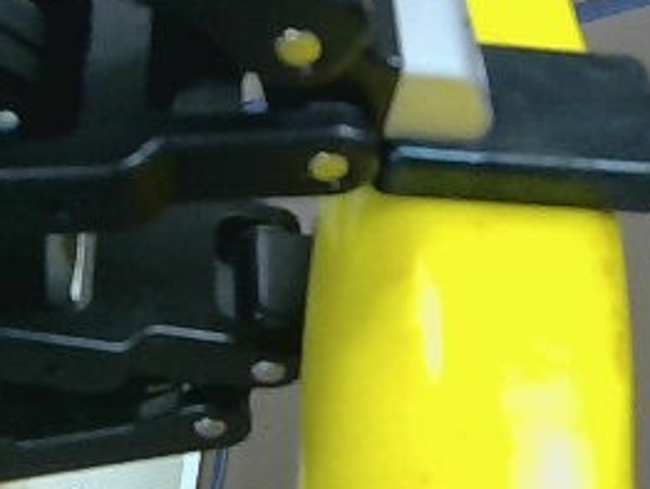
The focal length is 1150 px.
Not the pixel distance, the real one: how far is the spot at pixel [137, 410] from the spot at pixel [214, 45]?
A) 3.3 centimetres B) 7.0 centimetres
B) 7.0 centimetres

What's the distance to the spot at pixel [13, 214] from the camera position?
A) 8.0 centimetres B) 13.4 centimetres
B) 13.4 centimetres

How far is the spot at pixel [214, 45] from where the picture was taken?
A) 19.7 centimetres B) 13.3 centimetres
B) 13.3 centimetres

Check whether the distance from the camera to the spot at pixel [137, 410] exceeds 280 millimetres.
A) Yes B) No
B) No

